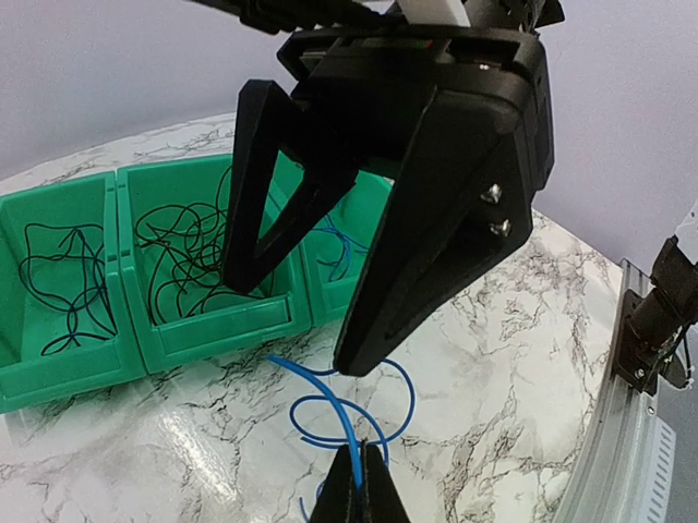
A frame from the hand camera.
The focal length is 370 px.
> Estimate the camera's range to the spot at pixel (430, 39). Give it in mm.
90 mm
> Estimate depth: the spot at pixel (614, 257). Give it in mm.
550 mm
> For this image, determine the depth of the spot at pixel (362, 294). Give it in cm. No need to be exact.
9 cm
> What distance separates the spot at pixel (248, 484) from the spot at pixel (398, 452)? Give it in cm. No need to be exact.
10 cm
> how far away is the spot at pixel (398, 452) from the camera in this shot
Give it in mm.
230 mm
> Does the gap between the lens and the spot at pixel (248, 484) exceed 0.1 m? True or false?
true
